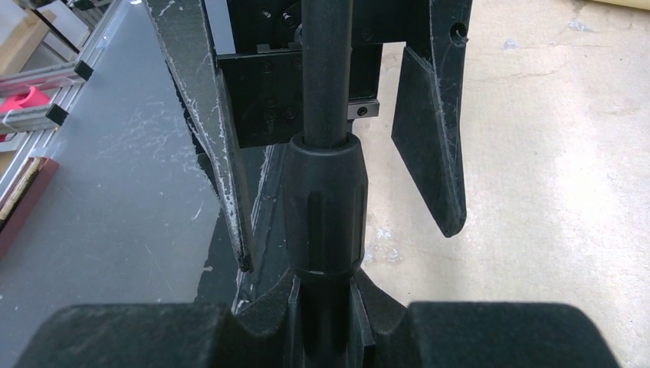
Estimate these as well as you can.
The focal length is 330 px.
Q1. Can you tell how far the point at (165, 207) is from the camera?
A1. 42.1cm

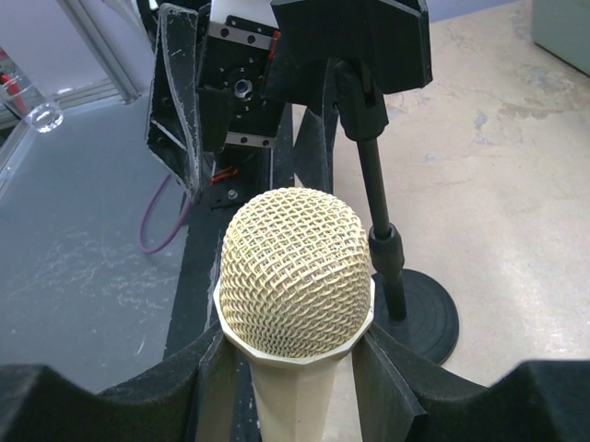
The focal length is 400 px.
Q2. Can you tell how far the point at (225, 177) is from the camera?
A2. 58.5cm

